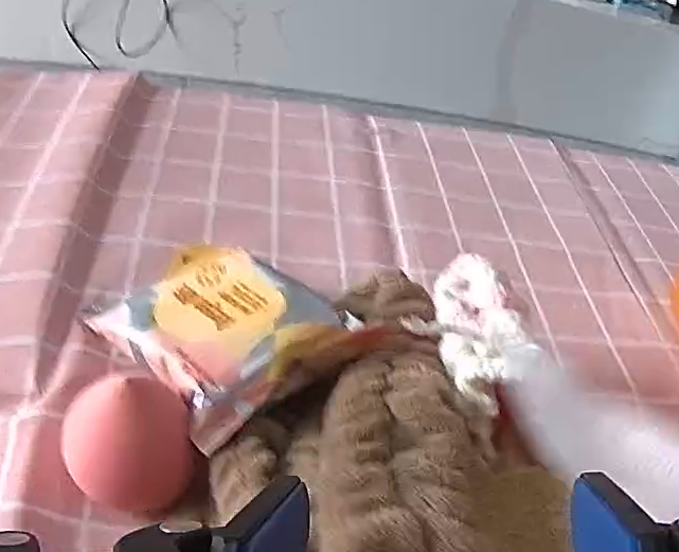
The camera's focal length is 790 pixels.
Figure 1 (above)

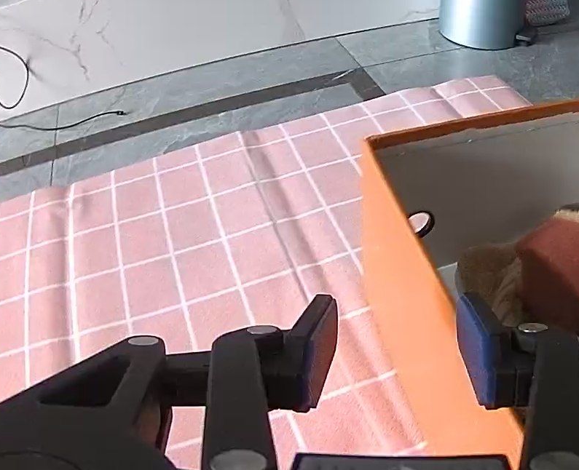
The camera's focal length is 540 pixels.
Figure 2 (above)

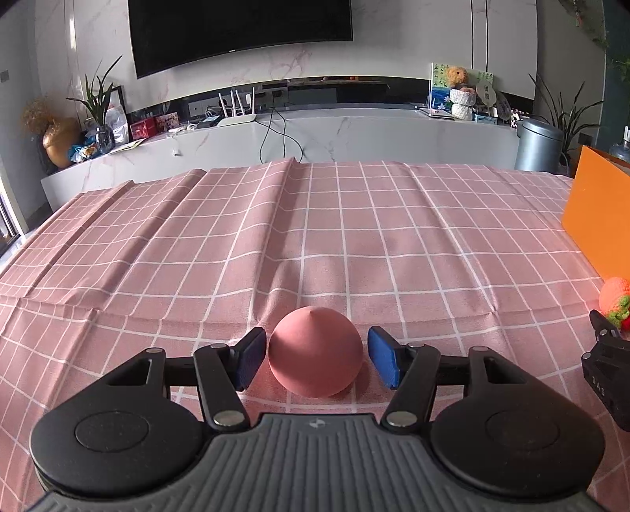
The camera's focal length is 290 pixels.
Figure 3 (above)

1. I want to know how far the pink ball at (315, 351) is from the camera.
5.0 inches.
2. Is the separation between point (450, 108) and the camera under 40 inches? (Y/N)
N.
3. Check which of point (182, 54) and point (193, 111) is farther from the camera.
Point (193, 111).
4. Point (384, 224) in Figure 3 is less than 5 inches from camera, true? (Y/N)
N.
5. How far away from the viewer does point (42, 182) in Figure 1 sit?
17.8 inches.
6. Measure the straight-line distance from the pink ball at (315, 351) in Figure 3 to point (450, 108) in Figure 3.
67.1 inches.
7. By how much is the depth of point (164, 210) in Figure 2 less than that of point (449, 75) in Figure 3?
32.0 inches.
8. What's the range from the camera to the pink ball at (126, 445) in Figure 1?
10.7 inches.
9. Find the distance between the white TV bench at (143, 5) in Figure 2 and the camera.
48.9 inches.
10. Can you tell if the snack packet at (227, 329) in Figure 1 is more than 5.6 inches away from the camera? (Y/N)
Y.
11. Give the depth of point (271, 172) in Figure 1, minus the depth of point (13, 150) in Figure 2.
-28.2 inches.
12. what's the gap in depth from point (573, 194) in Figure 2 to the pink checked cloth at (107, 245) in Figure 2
2.7 inches.
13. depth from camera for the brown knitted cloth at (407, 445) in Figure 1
10.9 inches.
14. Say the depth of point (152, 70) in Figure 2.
54.0 inches.
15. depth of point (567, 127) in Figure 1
66.8 inches.
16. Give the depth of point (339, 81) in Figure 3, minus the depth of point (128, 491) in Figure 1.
43.0 inches.
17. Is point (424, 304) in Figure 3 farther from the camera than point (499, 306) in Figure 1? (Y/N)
N.
